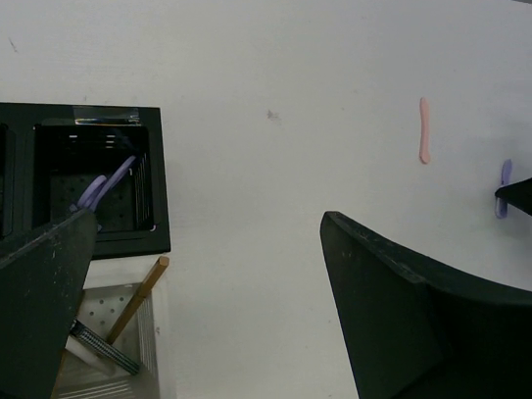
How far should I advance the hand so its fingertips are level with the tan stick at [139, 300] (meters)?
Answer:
0.013m.
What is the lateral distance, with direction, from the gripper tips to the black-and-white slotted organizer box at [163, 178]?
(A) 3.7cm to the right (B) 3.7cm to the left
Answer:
B
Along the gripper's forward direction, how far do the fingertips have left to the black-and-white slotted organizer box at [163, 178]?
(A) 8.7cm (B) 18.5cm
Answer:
A
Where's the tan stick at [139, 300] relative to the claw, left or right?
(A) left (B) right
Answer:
A
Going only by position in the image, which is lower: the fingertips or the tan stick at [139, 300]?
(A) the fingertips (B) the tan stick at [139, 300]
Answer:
B
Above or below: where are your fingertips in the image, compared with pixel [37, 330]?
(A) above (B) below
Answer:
A
